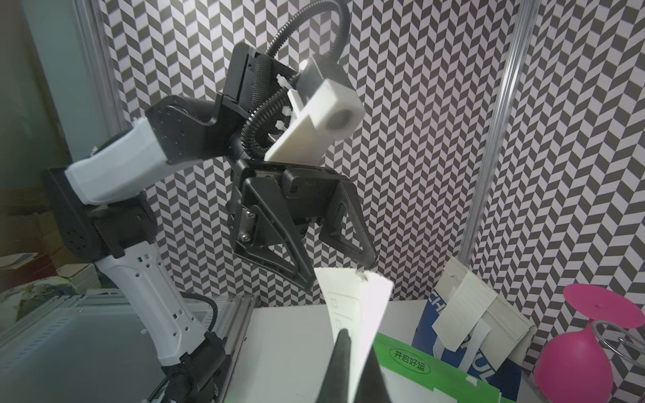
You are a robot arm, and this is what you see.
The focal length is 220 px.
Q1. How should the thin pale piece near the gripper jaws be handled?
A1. Grip it lightly to avoid creasing it.

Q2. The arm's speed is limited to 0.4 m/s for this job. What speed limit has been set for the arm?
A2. 0.4 m/s

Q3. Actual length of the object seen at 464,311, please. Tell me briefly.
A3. 136mm.

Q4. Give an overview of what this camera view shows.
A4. A white and black robot arm with an open black gripper reaches in from the left over a white surface, while dark jaws at the bottom edge point toward a pale, thin piece. Green packaging, a blue item with cream-coloured pieces and a bright pink object sit to the right. Walls with a black, white and grey geometric pattern and metal framing surround the area.

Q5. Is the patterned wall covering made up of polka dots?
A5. No, it isn't.

